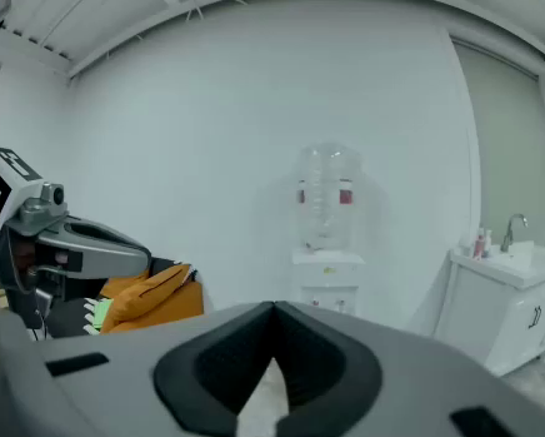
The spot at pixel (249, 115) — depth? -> 1059 millimeters
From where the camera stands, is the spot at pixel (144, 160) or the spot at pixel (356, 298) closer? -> the spot at pixel (356, 298)
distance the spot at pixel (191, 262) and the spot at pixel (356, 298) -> 1025 millimeters
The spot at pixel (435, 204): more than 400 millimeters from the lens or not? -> yes
